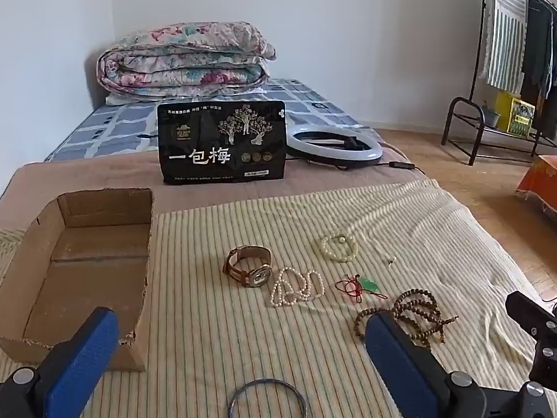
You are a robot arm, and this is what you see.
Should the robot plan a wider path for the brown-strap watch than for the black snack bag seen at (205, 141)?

no

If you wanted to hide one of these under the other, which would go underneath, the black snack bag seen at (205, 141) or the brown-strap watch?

the brown-strap watch

